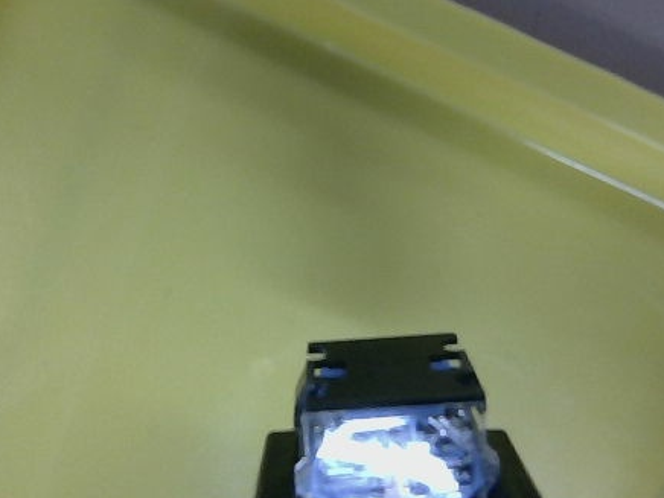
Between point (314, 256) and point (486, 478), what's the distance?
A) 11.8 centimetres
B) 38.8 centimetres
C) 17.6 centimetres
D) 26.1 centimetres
A

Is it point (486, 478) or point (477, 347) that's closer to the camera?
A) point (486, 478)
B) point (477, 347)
A

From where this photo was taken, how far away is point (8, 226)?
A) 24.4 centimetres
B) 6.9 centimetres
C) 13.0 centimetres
A

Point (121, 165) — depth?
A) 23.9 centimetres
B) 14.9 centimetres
A

